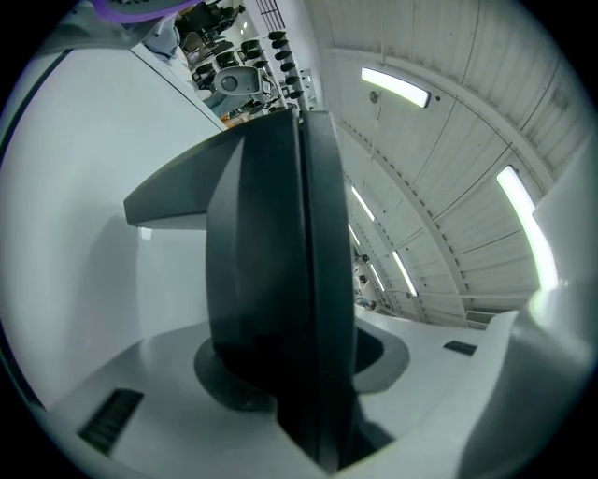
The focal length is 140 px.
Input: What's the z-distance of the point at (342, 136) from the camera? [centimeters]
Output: Approximately 338.1 centimeters
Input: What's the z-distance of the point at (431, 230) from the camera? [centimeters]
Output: Approximately 187.2 centimeters
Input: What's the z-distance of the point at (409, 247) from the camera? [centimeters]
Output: Approximately 292.1 centimeters
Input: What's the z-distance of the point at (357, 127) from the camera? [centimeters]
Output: Approximately 267.1 centimeters
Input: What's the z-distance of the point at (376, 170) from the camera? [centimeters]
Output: Approximately 293.0 centimeters
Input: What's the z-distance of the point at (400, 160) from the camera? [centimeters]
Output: Approximately 205.0 centimeters
